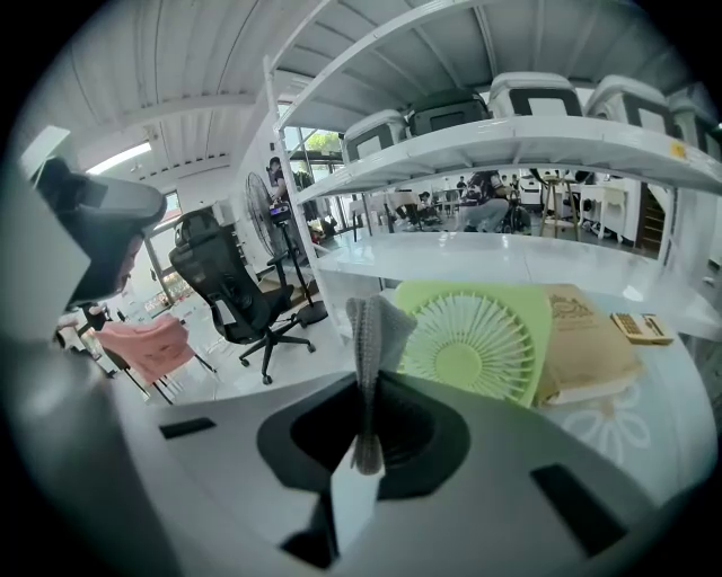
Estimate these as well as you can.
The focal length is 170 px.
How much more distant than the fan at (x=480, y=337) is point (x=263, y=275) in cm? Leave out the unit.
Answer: 300.6
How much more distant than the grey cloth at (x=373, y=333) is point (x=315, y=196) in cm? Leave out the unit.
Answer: 63.7
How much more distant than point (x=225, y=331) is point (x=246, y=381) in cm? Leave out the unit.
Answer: 17.2
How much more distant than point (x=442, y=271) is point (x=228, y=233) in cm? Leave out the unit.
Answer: 18.9
